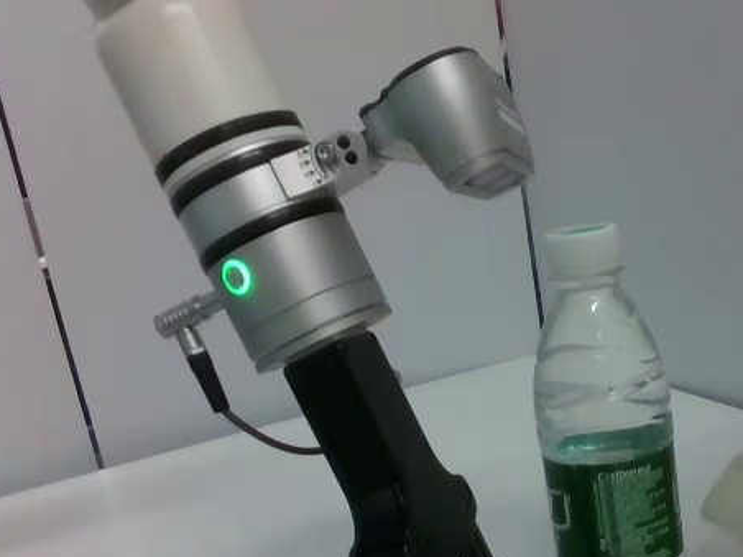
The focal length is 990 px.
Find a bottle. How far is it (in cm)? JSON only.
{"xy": [600, 385], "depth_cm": 41.0}
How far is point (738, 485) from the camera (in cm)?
45.4
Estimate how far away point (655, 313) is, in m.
0.783
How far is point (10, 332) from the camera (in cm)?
75.7
